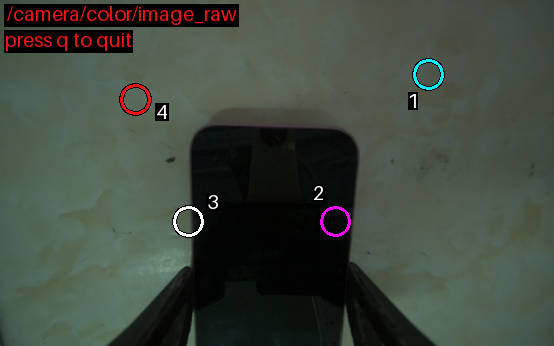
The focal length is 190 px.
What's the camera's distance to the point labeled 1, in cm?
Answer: 8.7 centimetres
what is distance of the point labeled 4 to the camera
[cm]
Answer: 8.6 centimetres
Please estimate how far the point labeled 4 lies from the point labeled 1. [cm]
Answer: 13.2 centimetres
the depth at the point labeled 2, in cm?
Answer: 8.5 centimetres
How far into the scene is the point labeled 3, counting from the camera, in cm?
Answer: 9.4 centimetres
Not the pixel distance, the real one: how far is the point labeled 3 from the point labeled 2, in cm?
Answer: 6.8 centimetres
